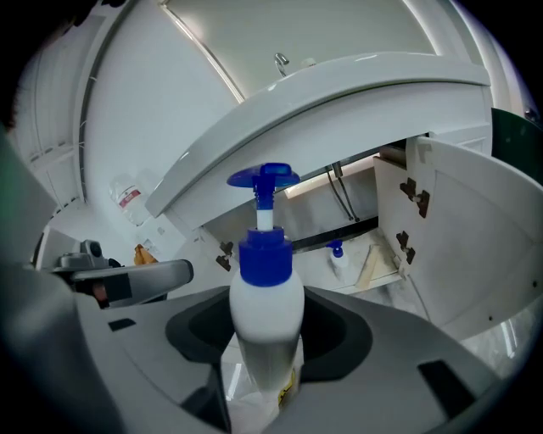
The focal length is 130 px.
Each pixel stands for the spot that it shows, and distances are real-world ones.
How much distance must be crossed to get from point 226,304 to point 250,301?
21 millimetres

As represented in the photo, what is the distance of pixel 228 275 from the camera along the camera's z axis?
1.211 feet

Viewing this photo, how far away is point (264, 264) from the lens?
65mm

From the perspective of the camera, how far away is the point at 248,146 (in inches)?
7.37

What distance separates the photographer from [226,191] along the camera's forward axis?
244 mm

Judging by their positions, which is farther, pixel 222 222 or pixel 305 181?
pixel 305 181

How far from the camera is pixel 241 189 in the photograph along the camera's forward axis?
23.9 cm

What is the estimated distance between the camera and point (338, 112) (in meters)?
0.14

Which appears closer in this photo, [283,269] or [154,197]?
[283,269]

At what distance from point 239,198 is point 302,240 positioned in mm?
748

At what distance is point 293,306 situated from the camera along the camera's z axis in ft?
0.21

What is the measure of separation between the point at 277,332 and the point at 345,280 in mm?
509

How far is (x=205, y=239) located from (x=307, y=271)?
1.464ft

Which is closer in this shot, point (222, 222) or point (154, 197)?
point (154, 197)

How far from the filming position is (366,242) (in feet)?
1.67

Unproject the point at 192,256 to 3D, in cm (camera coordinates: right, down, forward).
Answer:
(-19.8, 9.0, 28.6)

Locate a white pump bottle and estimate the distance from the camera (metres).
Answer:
[265,297], 0.064 metres

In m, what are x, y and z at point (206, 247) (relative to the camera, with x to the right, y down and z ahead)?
(-0.182, 0.075, 0.334)
